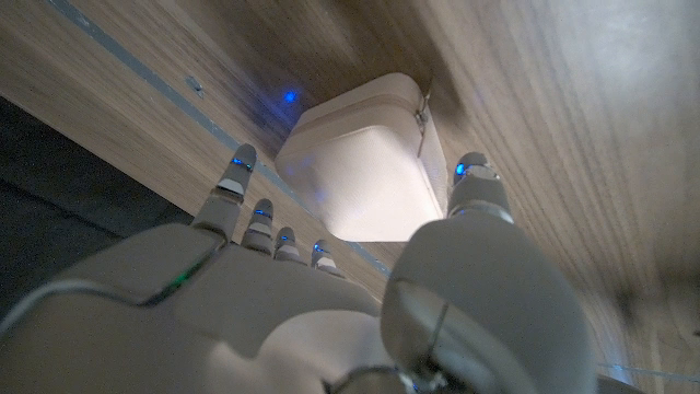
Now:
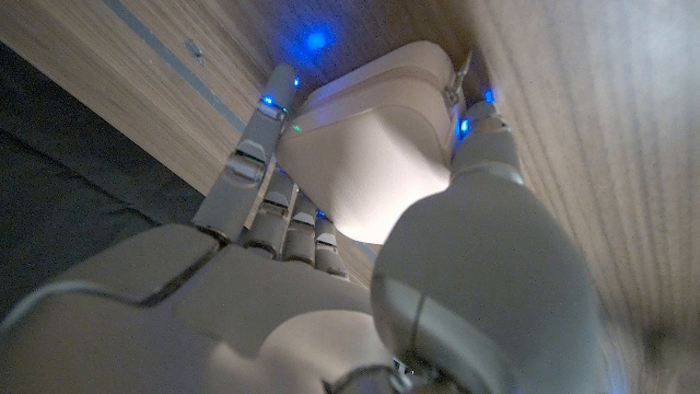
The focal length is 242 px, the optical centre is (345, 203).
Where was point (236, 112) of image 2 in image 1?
[235, 136]
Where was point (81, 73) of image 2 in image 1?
[80, 116]
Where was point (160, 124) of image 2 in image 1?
[158, 155]
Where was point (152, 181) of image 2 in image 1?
[148, 212]
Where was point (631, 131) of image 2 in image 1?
[566, 119]
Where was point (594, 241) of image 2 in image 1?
[559, 214]
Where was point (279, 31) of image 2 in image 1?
[273, 64]
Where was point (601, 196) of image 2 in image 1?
[555, 174]
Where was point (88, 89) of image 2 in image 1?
[85, 129]
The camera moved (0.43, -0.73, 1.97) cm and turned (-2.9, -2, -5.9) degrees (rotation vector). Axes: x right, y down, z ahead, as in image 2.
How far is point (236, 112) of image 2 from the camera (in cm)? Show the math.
Same point in image 1: (235, 136)
Lens distortion: small, but non-square pixels can throw off triangulation
Depth ≈ 20.8 cm
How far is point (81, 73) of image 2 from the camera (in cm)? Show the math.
Same point in image 1: (80, 116)
Lens distortion: small, but non-square pixels can throw off triangulation
Depth ≈ 27.4 cm
